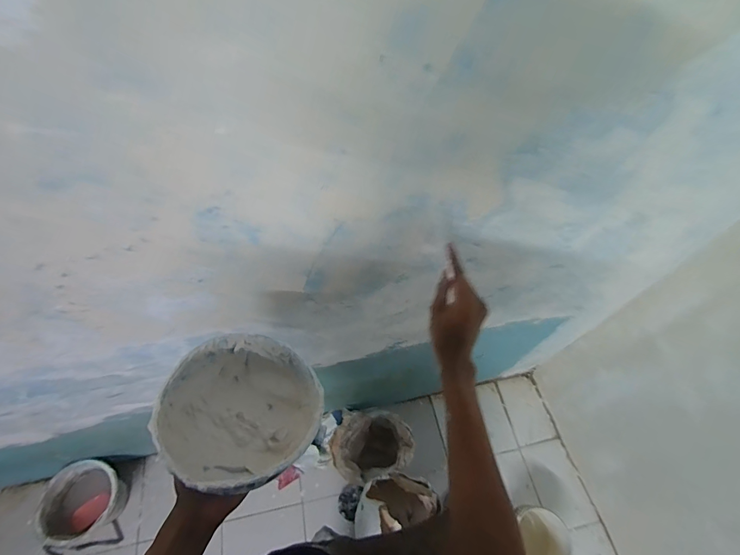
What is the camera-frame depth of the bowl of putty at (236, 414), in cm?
47.6
